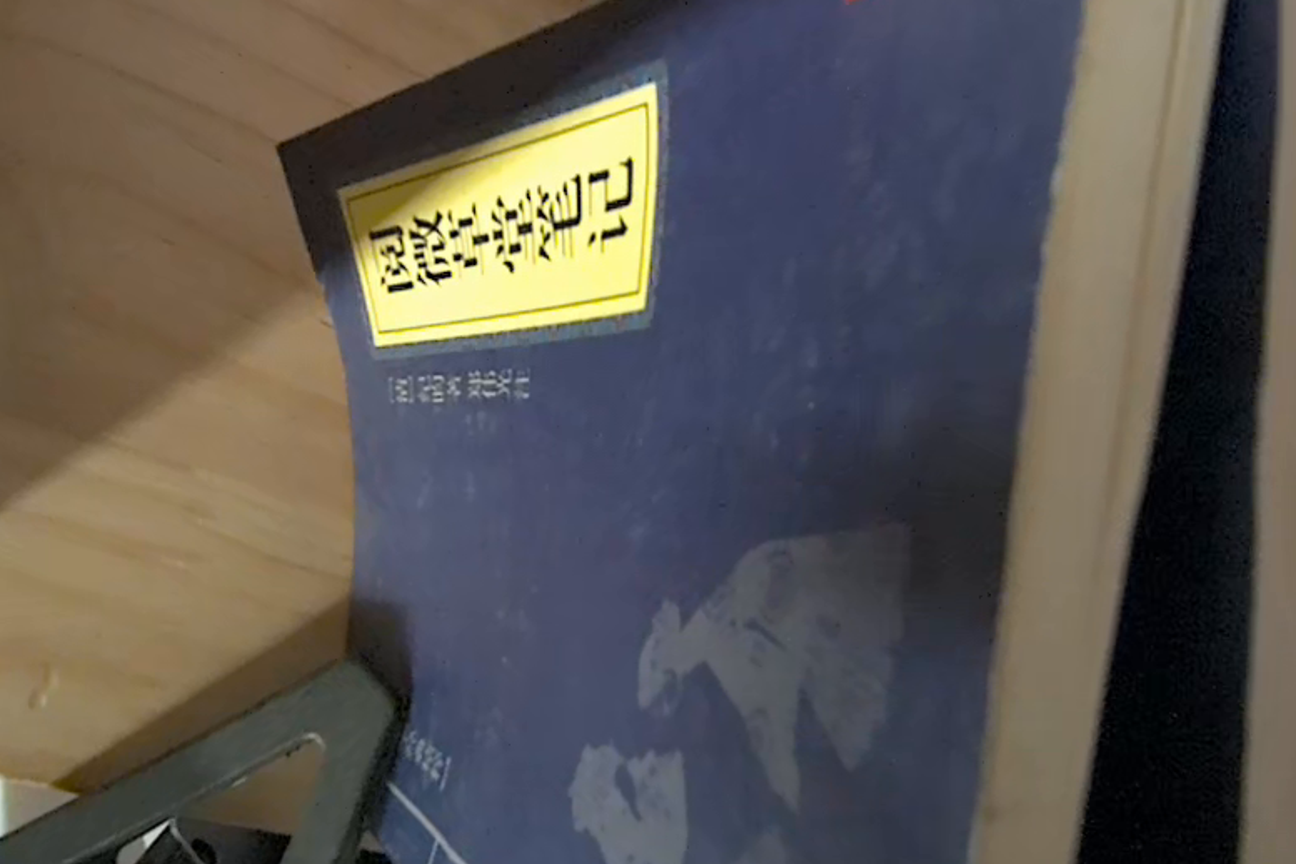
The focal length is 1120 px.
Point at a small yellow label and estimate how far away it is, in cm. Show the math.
Position in the image: (507, 234)
Edges: (499, 138), (542, 328)
Span in the image = √((542 − 499)² + (328 − 138)²) = 195 px
Physical span ≈ 2.9 cm
Depth = focal length × physical span ÷ span in the image = 1120 × 2.9 ÷ 195 = 16.7 cm
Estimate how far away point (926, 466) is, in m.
0.09
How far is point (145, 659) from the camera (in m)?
0.23
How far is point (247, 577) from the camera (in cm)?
23.9
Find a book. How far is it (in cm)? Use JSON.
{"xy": [753, 262], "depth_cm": 12.0}
